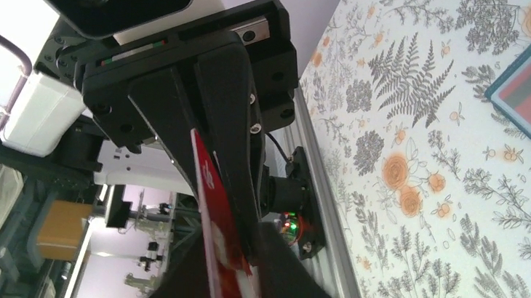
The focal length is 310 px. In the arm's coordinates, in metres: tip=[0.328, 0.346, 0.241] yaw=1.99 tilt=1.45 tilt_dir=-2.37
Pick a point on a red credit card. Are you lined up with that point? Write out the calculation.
Red credit card: at (219, 217)
Spot straight below the gripper: (243, 237)
Offset right in the picture ≈ 0.009 m, ignoring height (the point only appears left of the landing spot because of the viewpoint)
Offset up in the picture ≈ 0.000 m
Picture right, in the arm's axes = (cos(yaw), sin(yaw)) = (cos(1.99), sin(1.99)) = (-0.407, 0.913)
Picture up, in the arm's axes = (-sin(yaw), cos(yaw)) = (-0.913, -0.407)
Move = offset right × picture right + offset up × picture up = 0.009 × (-0.407, 0.913) + 0.000 × (-0.913, -0.407) = (-0.004, 0.008) m
Target = tip + move = (0.328, 0.346) + (-0.004, 0.008) = (0.324, 0.354) m
Length of the move = √((-0.004)² + 0.008²) = 0.009 m
Lined up (within 0.02 m)? 0.009 < 0.02, so yes
